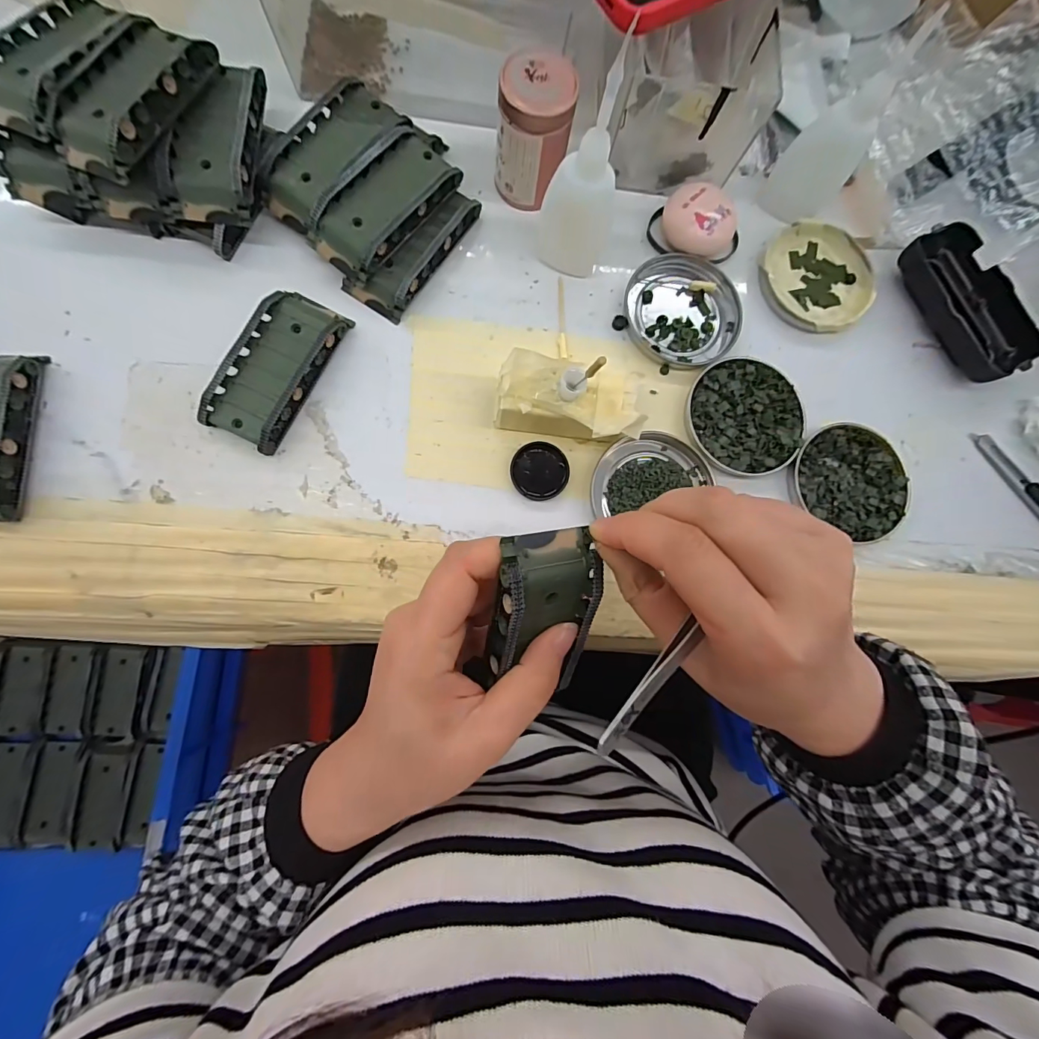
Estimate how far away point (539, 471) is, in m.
0.27
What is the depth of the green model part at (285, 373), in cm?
26.4
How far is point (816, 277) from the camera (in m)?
0.31
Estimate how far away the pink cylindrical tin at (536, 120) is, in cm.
27.5
